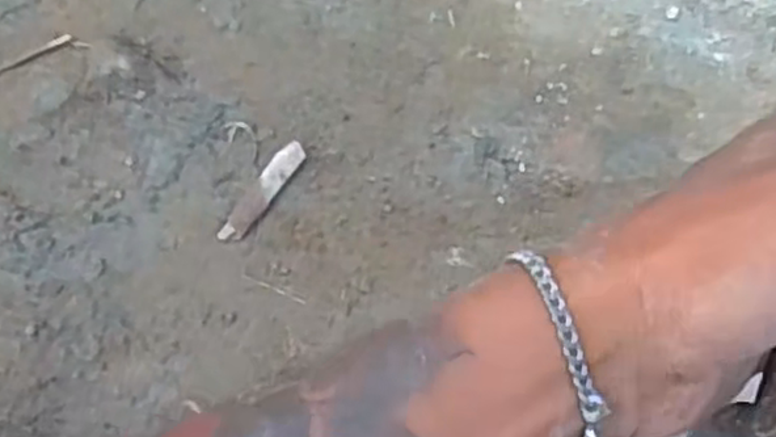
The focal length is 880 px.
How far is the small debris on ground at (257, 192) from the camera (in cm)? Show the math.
Edges: (300, 144), (223, 242)
Real size: about 9.1 cm
Size in pixels = sqrt((300 - 223)^2 + (242 - 144)^2) = 125 px
Distance from the camera = focal length * real size / size in pixels = 880 * 9.1 / 125 = 64.1 cm
